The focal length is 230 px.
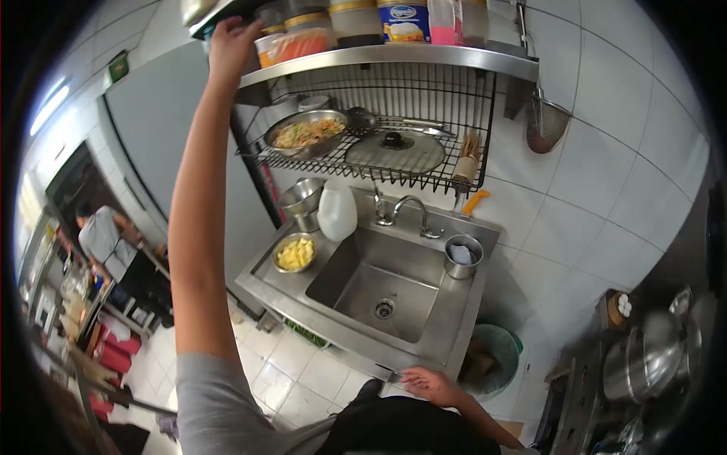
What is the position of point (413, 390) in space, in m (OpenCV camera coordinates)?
(0.099, 0.327, 0.420)

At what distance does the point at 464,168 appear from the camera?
0.437 m

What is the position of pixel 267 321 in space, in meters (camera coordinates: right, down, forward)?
(-0.695, 0.562, 1.416)

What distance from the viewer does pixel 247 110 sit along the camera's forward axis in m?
0.713

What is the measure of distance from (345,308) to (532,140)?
43.16 inches

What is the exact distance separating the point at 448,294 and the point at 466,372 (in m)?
0.476

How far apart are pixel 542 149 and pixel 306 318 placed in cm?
89.2

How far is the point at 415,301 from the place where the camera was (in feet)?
3.540

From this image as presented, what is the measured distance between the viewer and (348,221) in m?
0.995

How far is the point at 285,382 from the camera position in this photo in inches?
49.31

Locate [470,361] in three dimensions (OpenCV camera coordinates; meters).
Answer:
(0.482, 0.575, 0.914)

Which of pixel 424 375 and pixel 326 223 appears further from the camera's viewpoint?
pixel 326 223

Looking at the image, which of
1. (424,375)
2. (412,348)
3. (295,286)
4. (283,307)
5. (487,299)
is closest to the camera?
(424,375)

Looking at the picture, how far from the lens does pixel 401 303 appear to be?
1097 millimetres

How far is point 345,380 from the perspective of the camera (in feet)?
4.051

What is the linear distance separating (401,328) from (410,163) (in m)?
0.785

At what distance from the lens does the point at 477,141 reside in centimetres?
52.4

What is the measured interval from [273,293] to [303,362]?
29.01 inches

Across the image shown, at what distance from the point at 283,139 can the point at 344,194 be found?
37.7 centimetres

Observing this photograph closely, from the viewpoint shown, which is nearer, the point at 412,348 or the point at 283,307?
the point at 412,348

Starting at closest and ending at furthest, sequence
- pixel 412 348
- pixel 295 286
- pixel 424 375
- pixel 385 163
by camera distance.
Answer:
pixel 424 375 → pixel 385 163 → pixel 412 348 → pixel 295 286

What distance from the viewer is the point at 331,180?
913 millimetres

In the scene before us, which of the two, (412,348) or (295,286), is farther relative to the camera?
(295,286)
